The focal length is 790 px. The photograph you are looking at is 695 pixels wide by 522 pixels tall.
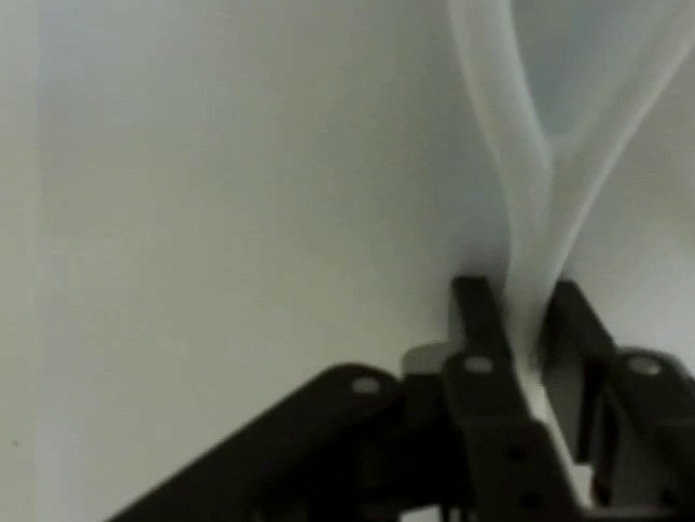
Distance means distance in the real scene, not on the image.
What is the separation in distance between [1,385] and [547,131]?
0.430 ft

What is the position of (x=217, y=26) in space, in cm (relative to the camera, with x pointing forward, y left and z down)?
(13.6, 2.2, -4.0)

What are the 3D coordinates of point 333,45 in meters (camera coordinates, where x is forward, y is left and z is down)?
(0.136, 0.002, -0.037)

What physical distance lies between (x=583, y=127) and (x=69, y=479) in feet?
0.476

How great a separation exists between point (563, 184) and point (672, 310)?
0.042 meters

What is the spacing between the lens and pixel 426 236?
15.6 centimetres

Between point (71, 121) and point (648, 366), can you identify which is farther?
point (71, 121)

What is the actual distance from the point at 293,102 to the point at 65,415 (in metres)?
0.094

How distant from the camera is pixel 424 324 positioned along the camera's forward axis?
0.546 ft

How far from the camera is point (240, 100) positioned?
14.3cm

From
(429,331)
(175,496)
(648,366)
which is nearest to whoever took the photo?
(175,496)

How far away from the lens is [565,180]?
144mm

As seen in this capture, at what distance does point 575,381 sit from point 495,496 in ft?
0.181

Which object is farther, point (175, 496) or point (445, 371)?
point (445, 371)

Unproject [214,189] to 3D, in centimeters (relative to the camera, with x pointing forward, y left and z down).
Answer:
(15.2, 2.5, -1.4)

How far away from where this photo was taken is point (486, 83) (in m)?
0.135

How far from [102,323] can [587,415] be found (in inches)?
3.96

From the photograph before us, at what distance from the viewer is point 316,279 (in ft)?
0.533

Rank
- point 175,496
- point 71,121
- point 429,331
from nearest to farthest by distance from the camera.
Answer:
point 175,496
point 71,121
point 429,331

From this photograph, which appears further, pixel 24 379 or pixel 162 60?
pixel 24 379

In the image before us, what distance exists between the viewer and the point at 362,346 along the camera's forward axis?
171 mm

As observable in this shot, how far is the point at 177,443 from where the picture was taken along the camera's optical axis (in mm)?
188

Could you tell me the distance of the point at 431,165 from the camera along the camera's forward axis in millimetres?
147
